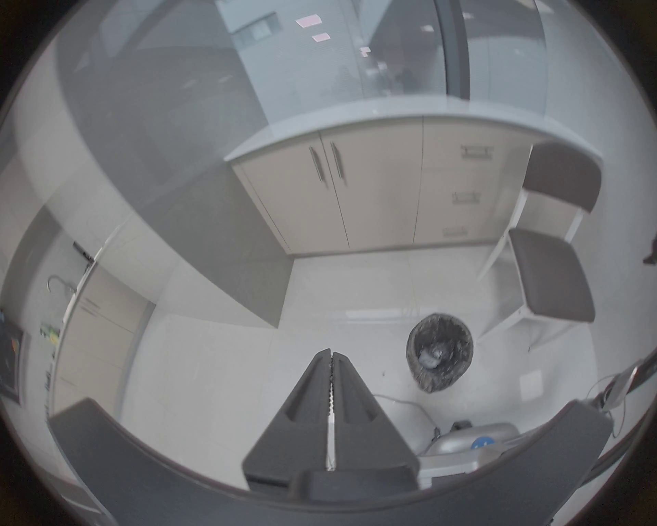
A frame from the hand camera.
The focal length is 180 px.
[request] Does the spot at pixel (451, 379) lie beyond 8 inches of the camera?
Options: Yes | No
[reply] Yes
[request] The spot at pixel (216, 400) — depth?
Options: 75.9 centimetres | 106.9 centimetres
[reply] 75.9 centimetres
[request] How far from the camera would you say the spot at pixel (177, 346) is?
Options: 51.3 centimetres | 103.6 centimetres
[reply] 103.6 centimetres
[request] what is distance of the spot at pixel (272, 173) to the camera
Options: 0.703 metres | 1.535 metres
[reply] 0.703 metres
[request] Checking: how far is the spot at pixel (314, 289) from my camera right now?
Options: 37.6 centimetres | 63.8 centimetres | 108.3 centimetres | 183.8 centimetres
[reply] 108.3 centimetres
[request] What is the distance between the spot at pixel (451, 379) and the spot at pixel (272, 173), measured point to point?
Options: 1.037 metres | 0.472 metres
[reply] 1.037 metres
